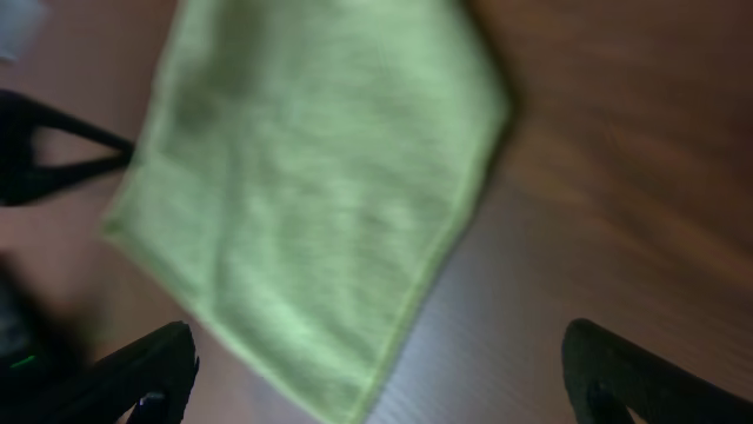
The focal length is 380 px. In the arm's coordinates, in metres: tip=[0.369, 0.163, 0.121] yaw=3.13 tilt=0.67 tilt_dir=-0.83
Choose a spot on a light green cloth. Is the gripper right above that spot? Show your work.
Light green cloth: pixel (327, 111)
Where the gripper would land: (486, 282)
Error right in the picture ≈ -0.106 m
Error up in the picture ≈ 0.110 m
Picture right, in the arm's axes = (cos(yaw), sin(yaw)) = (cos(3.13), sin(3.13)) = (-1.000, 0.012)
Picture up, in the arm's axes = (-sin(yaw), cos(yaw)) = (-0.012, -1.000)
Move = error right × picture right + error up × picture up = -0.106 × (-1.000, 0.012) + 0.110 × (-0.012, -1.000) = (0.105, -0.111) m
Goal = tip + move = (0.369, 0.163) + (0.105, -0.111) = (0.474, 0.052) m
Length of the move = √(0.105² + (-0.111)²) = 0.153 m
Lined up (within 0.02 m)? 0.153 ≥ 0.02, so no
